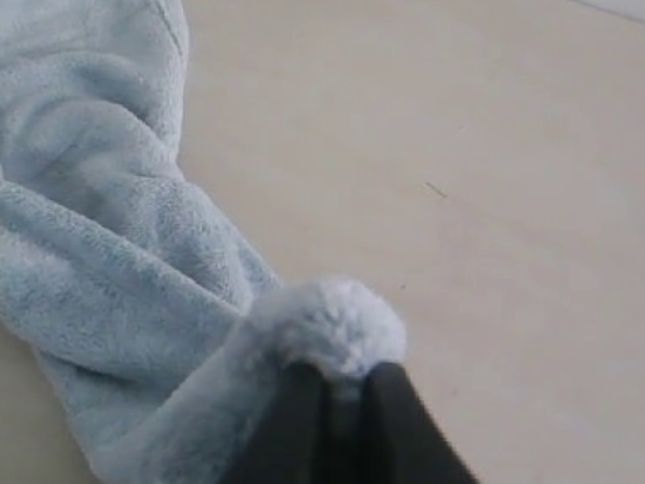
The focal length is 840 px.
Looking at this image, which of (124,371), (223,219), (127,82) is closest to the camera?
(124,371)

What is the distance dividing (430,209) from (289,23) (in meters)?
0.198

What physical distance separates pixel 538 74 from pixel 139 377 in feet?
1.176

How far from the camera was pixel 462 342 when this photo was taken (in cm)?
49.6

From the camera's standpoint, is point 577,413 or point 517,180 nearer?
point 577,413

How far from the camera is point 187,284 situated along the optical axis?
1.549 ft

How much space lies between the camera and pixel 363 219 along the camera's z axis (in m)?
0.541

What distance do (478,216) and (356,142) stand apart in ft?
0.323

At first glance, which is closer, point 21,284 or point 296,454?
point 296,454

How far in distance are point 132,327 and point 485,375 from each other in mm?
200

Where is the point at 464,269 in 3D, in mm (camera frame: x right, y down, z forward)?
(88, 17, 523)

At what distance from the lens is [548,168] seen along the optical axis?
1.861 ft

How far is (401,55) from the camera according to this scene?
0.624 meters

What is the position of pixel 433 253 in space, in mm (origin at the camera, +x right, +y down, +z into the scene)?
(70, 7, 528)

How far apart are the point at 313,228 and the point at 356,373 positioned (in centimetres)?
42.5

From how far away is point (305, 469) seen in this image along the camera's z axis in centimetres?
8.8

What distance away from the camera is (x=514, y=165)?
0.568 meters

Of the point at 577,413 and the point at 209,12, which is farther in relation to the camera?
the point at 209,12

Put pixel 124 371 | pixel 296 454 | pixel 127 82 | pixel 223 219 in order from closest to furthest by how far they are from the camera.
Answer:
pixel 296 454 → pixel 124 371 → pixel 223 219 → pixel 127 82

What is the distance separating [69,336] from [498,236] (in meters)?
0.265

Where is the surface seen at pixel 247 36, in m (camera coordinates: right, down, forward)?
(-0.057, -0.155, 0.630)

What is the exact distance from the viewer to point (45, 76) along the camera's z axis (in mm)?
601

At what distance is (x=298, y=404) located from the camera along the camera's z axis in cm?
10.2
